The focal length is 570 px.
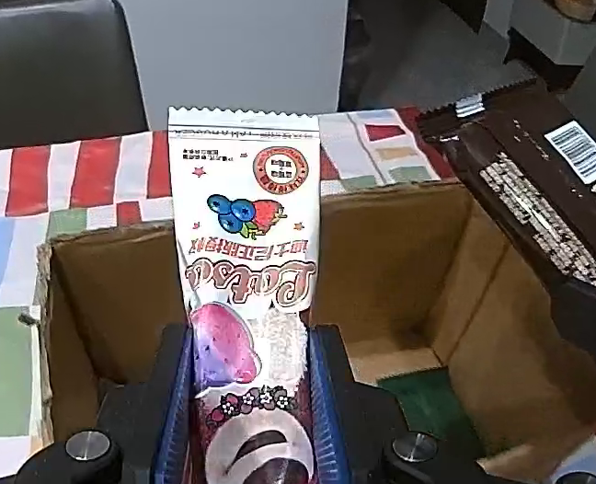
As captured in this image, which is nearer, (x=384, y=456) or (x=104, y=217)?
(x=384, y=456)

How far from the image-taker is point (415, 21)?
2681 mm

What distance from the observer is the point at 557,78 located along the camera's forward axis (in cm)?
221.1

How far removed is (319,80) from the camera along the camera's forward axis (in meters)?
1.47

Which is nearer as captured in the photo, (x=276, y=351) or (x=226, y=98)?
(x=276, y=351)

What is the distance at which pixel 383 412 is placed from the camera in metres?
0.09

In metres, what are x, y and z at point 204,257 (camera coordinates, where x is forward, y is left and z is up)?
(0.124, 0.021, -0.003)

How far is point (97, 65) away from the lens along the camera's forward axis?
62.5cm

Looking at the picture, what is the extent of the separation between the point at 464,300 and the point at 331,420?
26.5cm

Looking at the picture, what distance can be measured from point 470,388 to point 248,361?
269 mm

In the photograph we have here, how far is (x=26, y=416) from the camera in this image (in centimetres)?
33.6

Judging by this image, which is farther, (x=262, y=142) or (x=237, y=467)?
(x=262, y=142)

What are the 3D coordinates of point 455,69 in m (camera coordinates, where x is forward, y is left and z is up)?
(2.322, -0.699, 0.738)

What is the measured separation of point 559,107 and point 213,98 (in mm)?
1321

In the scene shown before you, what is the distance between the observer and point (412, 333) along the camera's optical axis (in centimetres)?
39.1

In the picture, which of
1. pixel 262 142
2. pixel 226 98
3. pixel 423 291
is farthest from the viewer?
pixel 226 98

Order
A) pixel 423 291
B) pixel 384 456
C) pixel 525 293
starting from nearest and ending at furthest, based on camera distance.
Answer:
1. pixel 384 456
2. pixel 525 293
3. pixel 423 291

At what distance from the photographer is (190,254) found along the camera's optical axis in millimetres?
124

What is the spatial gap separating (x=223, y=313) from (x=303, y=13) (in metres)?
1.33

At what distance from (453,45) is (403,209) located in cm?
249.0

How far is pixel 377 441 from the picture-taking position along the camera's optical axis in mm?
86

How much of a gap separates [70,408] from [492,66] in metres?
2.51

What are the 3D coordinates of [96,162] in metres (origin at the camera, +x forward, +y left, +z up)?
(0.534, 0.201, 0.078)
